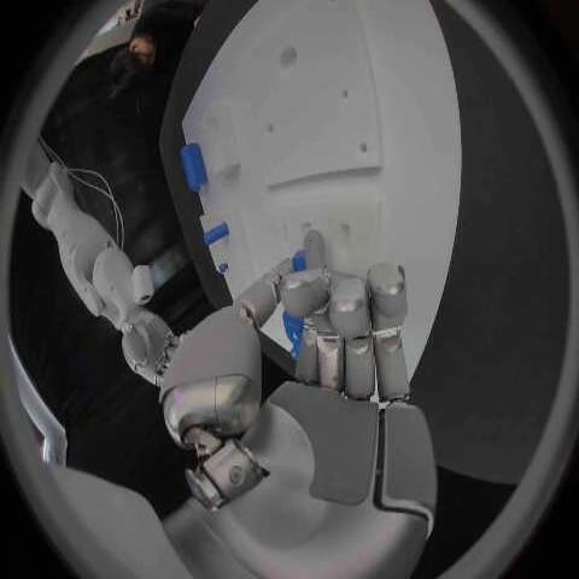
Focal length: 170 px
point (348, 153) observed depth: 8.8 cm
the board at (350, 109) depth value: 7.3 cm
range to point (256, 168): 15.3 cm
